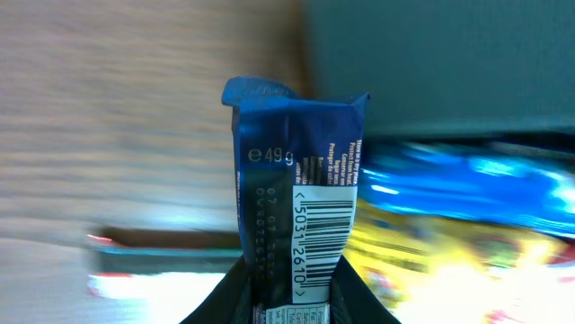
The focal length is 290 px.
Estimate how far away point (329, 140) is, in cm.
6.6
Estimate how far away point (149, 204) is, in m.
0.192
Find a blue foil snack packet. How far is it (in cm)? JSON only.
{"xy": [298, 134], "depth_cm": 6.5}
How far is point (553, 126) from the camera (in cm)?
13.4
